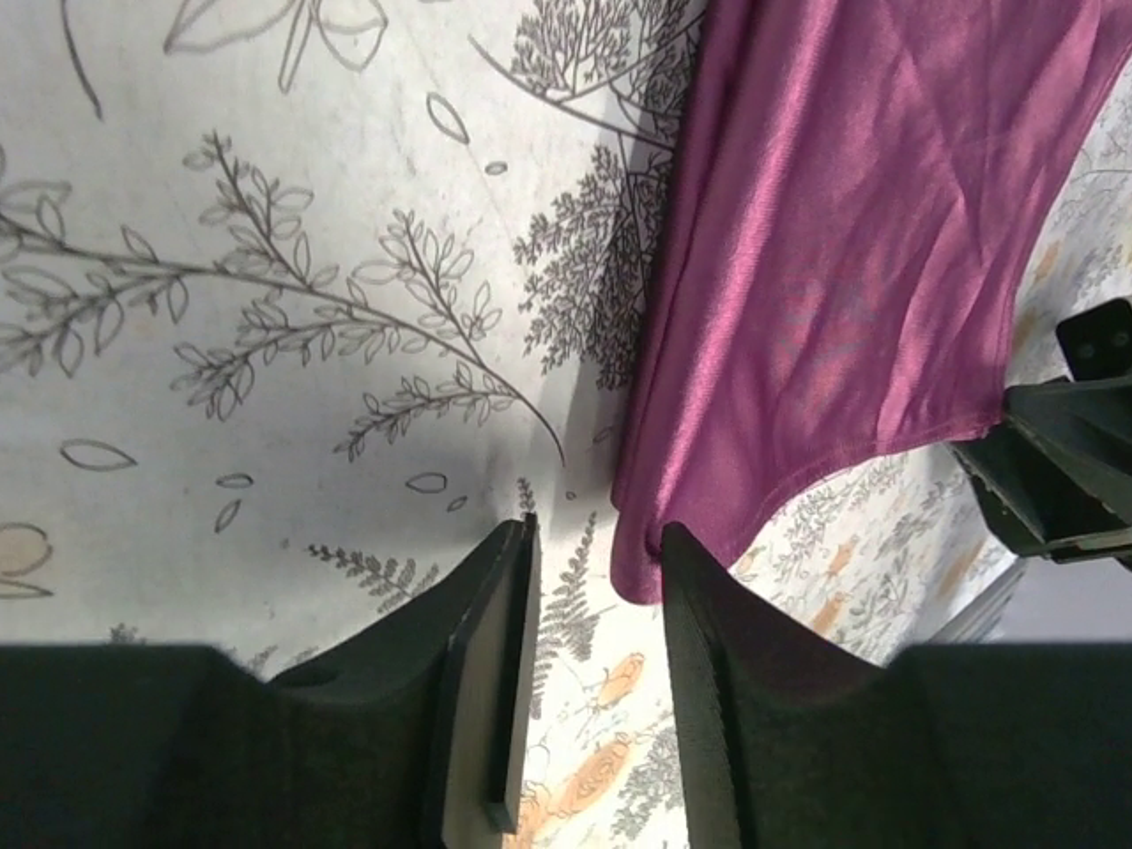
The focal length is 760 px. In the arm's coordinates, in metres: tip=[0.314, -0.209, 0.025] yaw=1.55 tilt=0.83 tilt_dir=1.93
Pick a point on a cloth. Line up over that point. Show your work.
Cloth: at (890, 122)
Where the gripper would land: (545, 496)
Offset right in the image ~ 0.111 m
Offset up in the image ~ 0.058 m
Image right, in the arm's axes = (cos(yaw), sin(yaw)) = (cos(1.55), sin(1.55)) = (0.021, 1.000)
Image up, in the arm's axes = (-sin(yaw), cos(yaw)) = (-1.000, 0.021)
Move = offset right * image right + offset up * image up = 0.111 * (0.021, 1.000) + 0.058 * (-1.000, 0.021) = (-0.056, 0.112) m
Target = tip + move = (0.314, -0.209) + (-0.056, 0.112) = (0.258, -0.097) m
Length of the move = sqrt((-0.056)**2 + 0.112**2) = 0.125 m
Already lined up (within 0.02 m)? 0.125 >= 0.02, so no
